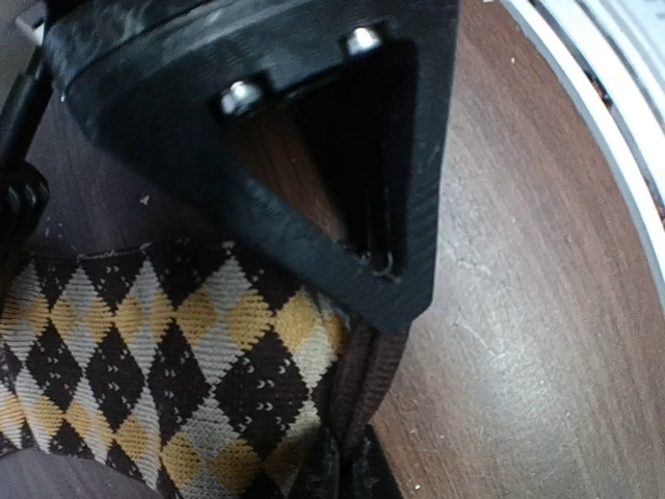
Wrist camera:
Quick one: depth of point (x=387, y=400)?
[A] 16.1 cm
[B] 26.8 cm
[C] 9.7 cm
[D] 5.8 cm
C

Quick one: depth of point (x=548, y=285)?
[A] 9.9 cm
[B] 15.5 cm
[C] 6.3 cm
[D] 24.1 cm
A

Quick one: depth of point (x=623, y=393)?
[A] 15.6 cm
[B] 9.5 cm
B

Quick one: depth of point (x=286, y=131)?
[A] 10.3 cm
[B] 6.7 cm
A

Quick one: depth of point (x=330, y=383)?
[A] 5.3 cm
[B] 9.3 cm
B

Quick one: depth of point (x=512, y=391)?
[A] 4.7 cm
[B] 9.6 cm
B

